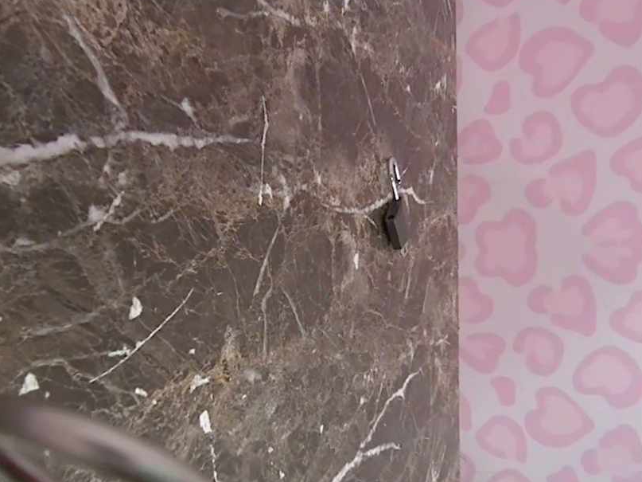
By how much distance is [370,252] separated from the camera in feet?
1.398

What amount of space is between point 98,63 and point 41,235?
0.067 m

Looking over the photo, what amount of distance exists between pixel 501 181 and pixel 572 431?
31.0 cm

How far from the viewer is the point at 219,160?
26.5cm

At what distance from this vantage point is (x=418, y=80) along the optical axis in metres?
0.543

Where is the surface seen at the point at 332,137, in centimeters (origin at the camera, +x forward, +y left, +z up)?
(37.6, -0.5, 6.4)

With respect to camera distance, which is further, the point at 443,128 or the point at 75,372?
the point at 443,128

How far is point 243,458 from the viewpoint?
0.272 m

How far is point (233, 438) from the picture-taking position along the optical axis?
264 mm

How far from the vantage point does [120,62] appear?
21.4cm

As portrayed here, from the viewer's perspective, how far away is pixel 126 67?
0.710ft

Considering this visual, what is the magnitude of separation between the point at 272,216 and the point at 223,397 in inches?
3.92

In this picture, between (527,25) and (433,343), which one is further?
(527,25)

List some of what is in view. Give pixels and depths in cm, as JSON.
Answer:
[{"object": "small black padlock", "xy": [395, 224], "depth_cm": 44.9}]

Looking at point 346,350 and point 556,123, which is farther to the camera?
point 556,123

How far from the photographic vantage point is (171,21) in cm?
24.1

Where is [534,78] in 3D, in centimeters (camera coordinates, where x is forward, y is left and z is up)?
(69.9, -25.3, 17.8)

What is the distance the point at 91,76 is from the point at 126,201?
45 millimetres
